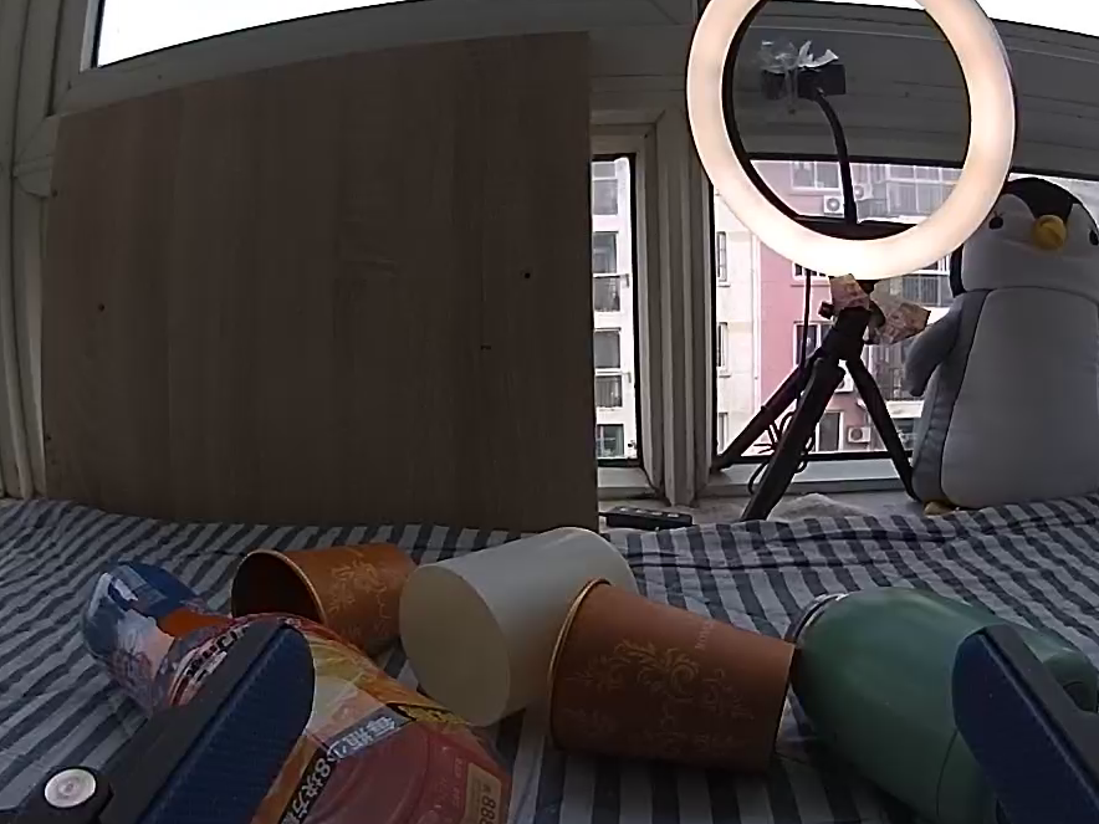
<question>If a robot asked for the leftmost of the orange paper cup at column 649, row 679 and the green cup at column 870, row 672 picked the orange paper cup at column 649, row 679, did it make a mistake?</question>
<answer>No.</answer>
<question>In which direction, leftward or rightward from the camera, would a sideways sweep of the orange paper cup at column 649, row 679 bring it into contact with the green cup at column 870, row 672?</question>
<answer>Rightward.</answer>
